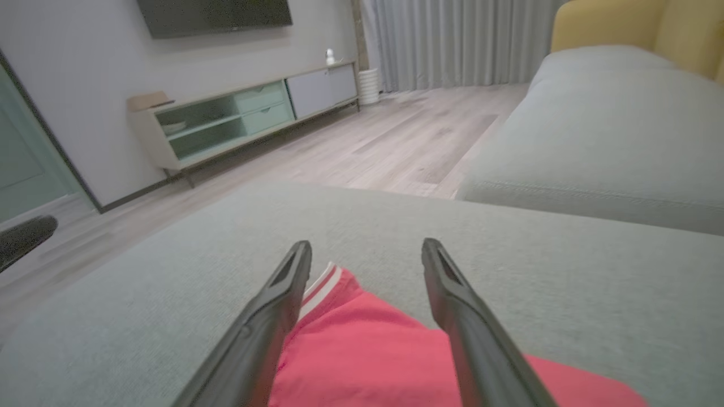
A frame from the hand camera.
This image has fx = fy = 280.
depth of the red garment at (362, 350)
It's 164 millimetres away.
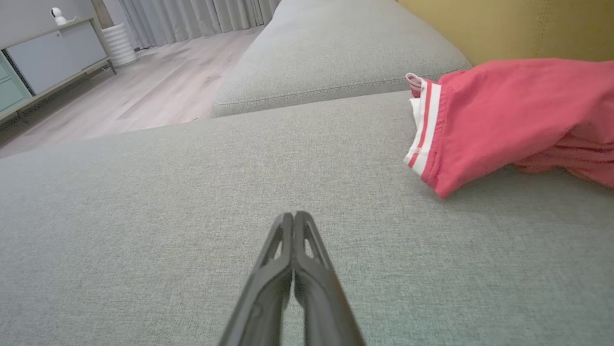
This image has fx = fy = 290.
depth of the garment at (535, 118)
It's 198 millimetres away.
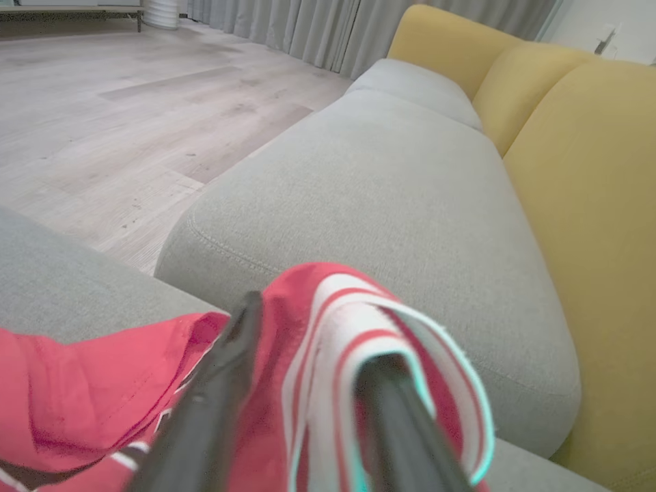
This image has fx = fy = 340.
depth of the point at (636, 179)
It's 561 millimetres away.
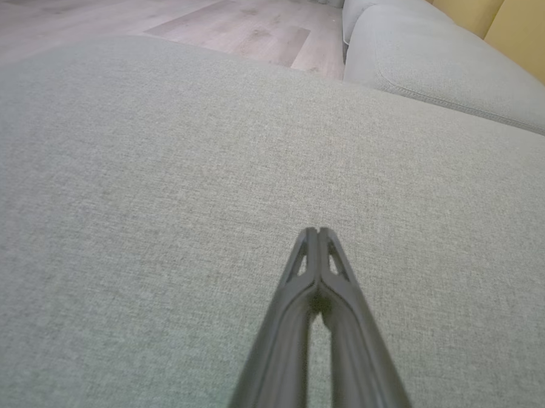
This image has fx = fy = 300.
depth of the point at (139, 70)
It's 322 millimetres away.
